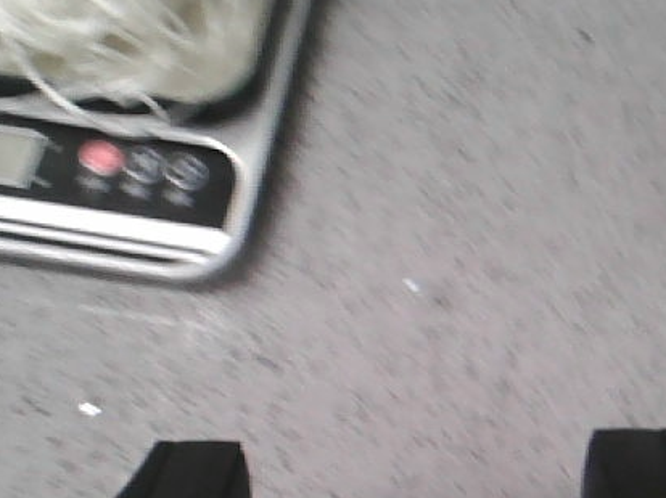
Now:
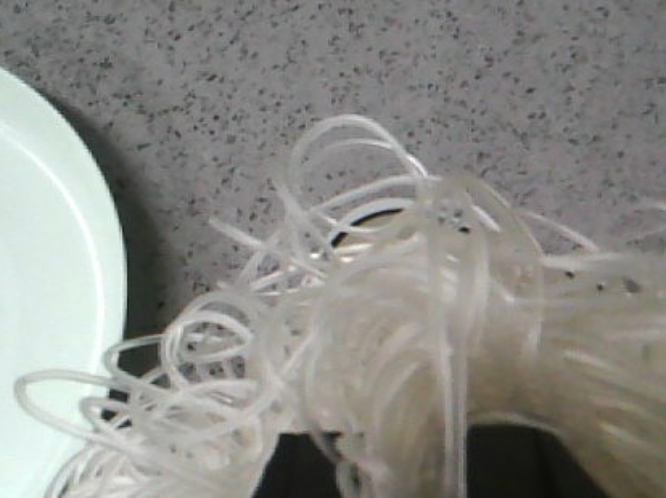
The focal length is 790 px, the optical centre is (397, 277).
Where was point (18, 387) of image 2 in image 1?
out of view
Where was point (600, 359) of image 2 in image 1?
out of view
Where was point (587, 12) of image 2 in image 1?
out of view
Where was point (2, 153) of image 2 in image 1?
out of view
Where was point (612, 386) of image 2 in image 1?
out of view
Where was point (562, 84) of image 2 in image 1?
out of view
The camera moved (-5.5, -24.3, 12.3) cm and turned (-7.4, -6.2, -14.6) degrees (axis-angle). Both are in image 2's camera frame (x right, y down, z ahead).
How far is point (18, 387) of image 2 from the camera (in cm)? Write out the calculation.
In image 1: out of view, so can't triangulate
Depth ≈ 20.3 cm
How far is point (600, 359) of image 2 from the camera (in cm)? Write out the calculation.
In image 1: out of view, so can't triangulate
Depth ≈ 13.4 cm
